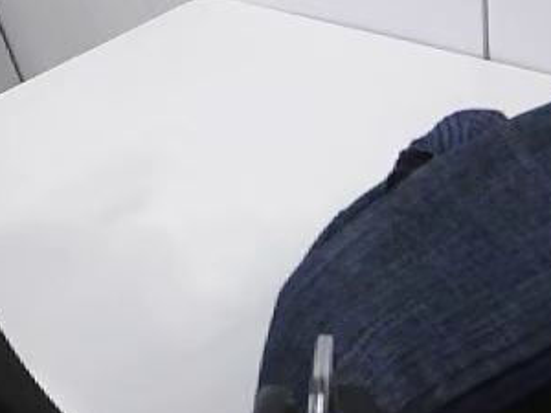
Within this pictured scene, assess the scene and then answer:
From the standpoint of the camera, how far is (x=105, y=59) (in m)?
0.791

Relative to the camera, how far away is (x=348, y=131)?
0.611 meters

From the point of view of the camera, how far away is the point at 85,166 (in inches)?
25.09

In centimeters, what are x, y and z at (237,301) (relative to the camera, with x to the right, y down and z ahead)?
(-2.0, 5.1, 47.7)

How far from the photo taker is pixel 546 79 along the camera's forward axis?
24.57 inches

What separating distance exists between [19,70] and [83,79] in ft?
2.195

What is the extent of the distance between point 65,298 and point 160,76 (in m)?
0.278

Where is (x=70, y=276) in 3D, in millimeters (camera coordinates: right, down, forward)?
(-119, 41, 529)

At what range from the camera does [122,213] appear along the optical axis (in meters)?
0.574

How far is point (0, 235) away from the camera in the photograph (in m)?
0.584

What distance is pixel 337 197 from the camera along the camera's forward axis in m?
0.544

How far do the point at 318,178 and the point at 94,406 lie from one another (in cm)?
20.9

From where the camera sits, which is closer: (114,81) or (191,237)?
(191,237)

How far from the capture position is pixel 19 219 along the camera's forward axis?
0.595 metres

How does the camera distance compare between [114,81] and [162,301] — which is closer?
[162,301]

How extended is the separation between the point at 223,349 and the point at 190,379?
0.023m

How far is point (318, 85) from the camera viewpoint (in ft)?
2.228

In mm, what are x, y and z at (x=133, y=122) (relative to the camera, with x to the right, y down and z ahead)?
(-105, -62, 680)

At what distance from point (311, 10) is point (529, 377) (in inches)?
27.20

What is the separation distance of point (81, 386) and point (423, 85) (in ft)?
1.104
